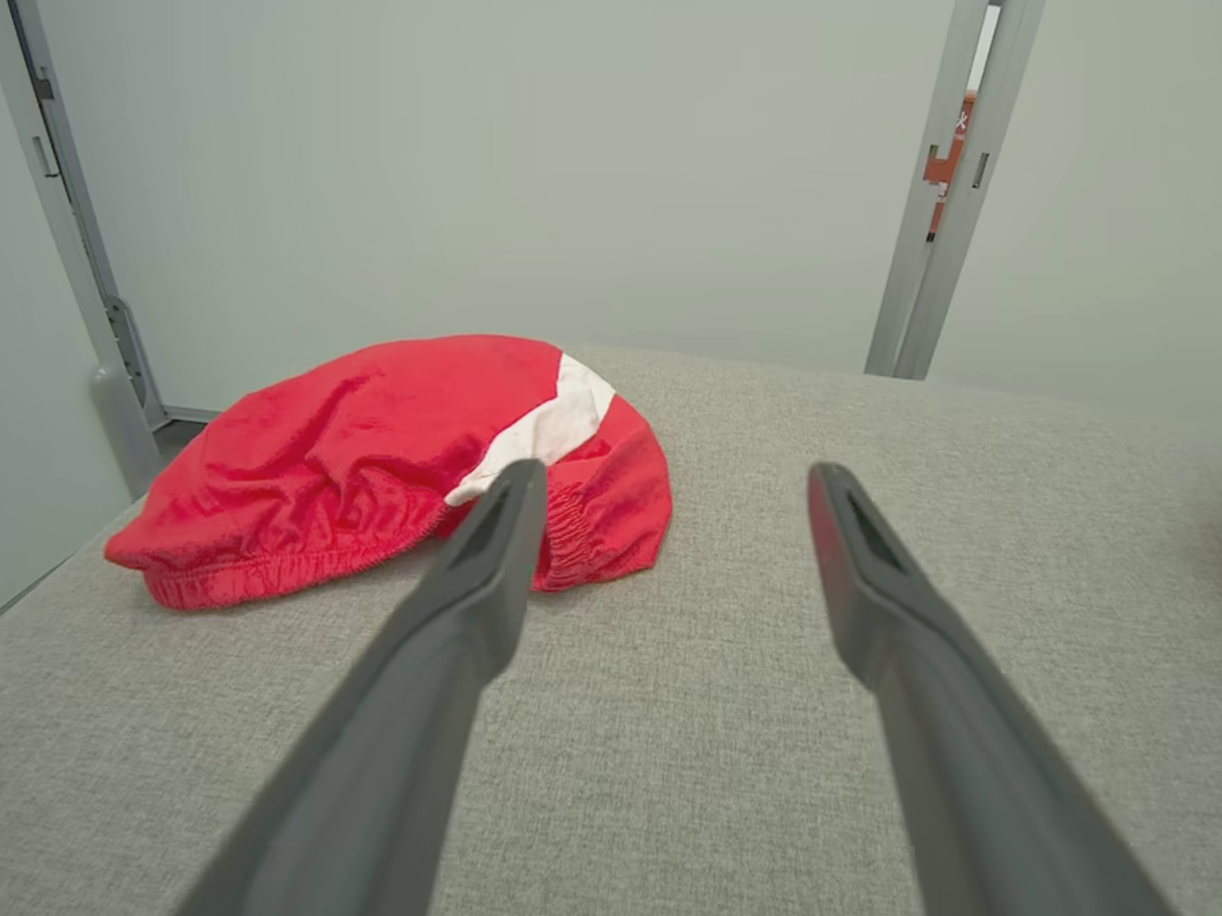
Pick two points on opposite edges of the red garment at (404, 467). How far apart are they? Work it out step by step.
Physical size ≈ 21.8 cm
Edges: (155, 481), (663, 454)
Apparent size = sqrt((663 - 155)^2 + (481 - 454)^2) = 509 px
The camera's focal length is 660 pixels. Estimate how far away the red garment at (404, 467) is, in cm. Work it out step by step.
Depth = focal length * physical size / apparent size = 660 * 21.8 / 509 = 28.3 cm
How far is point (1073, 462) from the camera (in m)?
0.377
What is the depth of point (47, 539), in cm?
60.6
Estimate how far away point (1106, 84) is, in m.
0.614
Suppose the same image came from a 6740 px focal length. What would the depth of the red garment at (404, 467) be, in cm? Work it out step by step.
Depth = focal length * physical size / apparent size = 6740 * 21.8 / 509 = 288.7 cm
